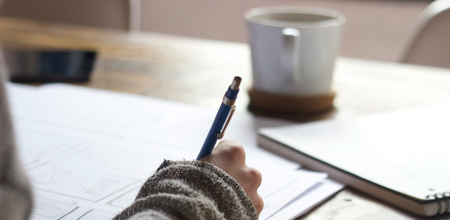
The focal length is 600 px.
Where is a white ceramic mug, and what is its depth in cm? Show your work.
Location: (294, 48)
Edges: (252, 60), (340, 36)
Apparent span = sqrt((340 - 252)^2 + (60 - 36)^2) = 91 px
True span: about 10.0 cm
Depth = focal length * true span / apparent span = 600 * 10.0 / 91 = 65.9 cm
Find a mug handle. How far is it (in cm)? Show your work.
Location: (290, 55)
Edges: (290, 27), (291, 83)
Apparent span = sqrt((291 - 290)^2 + (83 - 27)^2) = 56 px
True span: about 5.9 cm
Depth = focal length * true span / apparent span = 600 * 5.9 / 56 = 63.2 cm
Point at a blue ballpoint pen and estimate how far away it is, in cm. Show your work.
Location: (221, 118)
Edges: (199, 159), (240, 77)
Apparent span = sqrt((240 - 199)^2 + (159 - 77)^2) = 92 px
True span: about 6.9 cm
Depth = focal length * true span / apparent span = 600 * 6.9 / 92 = 45.0 cm
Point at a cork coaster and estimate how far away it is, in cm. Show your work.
Location: (292, 106)
Edges: (249, 104), (335, 110)
Apparent span = sqrt((335 - 249)^2 + (110 - 104)^2) = 86 px
True span: about 9.8 cm
Depth = focal length * true span / apparent span = 600 * 9.8 / 86 = 68.4 cm
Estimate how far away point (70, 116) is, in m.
0.656
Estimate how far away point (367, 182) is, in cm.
49.0
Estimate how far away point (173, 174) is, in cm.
42.3
